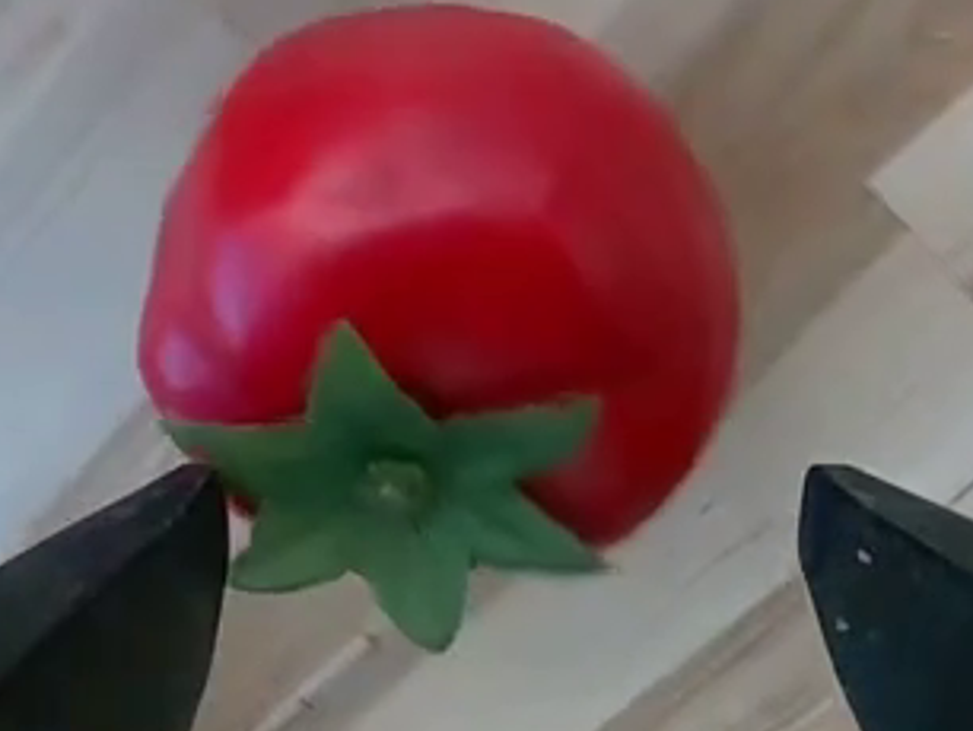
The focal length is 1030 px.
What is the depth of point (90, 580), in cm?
7.5
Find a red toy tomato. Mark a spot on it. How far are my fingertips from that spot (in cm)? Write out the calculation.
Where the fingertips would meet: pixel (528, 519), depth ≈ 11.0 cm
Red toy tomato: pixel (443, 233), depth ≈ 10.0 cm
Ahead = object depth - fingertip depth = 10.0 - 11.0 = -1.0 cm
Right of the fingertips ≈ -0.9 cm
Down from the fingertips ≈ -2.9 cm
Straight-line distance = √(ahead² + right² + down²) = √((-1.0)² + (-0.9)² + (-2.9)²) = 3.2 cm
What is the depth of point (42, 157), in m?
0.156
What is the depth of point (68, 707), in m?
0.070
